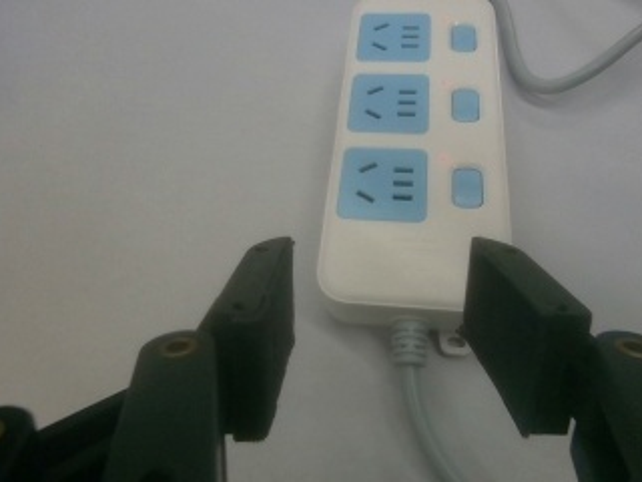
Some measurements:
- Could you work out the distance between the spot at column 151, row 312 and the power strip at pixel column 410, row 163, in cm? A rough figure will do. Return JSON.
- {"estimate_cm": 13}
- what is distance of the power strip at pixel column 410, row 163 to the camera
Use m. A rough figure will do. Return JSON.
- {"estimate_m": 0.17}
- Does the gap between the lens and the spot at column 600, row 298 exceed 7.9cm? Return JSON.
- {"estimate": true}
